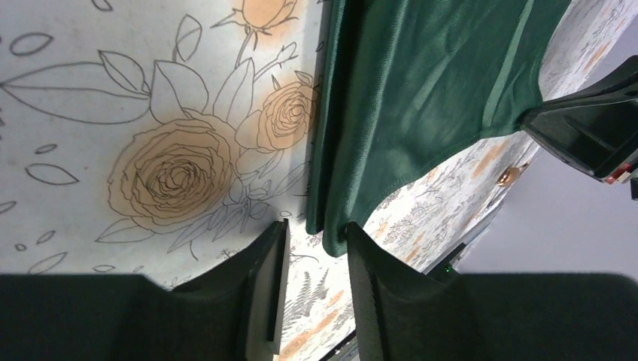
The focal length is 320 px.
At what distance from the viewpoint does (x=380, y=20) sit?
106 millimetres

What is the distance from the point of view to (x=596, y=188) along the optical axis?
2.192ft

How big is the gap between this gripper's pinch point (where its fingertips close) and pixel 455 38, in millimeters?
110

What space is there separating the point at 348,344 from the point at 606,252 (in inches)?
24.55

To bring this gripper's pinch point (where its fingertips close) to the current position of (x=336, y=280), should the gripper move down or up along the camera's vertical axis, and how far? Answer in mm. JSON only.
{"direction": "down", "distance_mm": 58}

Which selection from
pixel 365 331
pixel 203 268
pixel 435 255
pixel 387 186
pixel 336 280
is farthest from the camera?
pixel 435 255

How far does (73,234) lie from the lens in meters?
0.08

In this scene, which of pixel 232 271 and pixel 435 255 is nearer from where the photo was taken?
pixel 232 271

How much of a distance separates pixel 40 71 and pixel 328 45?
0.246ft

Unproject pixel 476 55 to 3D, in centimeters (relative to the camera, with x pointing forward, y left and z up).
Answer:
(17.7, -8.6, 7.1)

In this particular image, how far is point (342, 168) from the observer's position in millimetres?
137

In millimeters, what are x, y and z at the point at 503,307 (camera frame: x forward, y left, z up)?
(32, -18, -12)

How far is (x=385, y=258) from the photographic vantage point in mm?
96

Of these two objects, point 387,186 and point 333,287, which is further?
point 333,287

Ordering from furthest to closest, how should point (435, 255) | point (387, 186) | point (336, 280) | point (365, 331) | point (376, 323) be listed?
point (435, 255)
point (336, 280)
point (387, 186)
point (365, 331)
point (376, 323)

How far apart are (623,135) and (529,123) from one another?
0.246ft

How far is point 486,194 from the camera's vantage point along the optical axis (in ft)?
1.76

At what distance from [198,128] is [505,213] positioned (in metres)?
0.90

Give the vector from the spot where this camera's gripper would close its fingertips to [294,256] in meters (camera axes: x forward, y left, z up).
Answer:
(0.031, 0.012, -0.021)

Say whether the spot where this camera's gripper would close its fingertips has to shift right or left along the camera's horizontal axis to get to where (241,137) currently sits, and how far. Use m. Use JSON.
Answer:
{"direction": "left", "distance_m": 0.023}

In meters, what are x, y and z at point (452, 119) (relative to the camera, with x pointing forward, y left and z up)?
(0.204, -0.083, 0.040)

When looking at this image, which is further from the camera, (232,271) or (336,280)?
(336,280)

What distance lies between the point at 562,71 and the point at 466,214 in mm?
230

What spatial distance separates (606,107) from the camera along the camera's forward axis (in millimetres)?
254

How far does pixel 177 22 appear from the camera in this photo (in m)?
0.07

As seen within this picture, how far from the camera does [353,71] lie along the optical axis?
114 mm

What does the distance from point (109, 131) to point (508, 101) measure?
26.2cm
